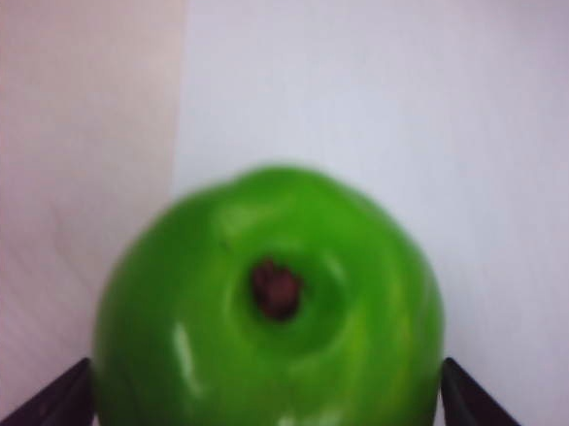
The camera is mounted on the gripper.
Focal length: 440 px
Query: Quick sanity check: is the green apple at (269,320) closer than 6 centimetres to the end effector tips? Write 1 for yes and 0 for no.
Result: 1
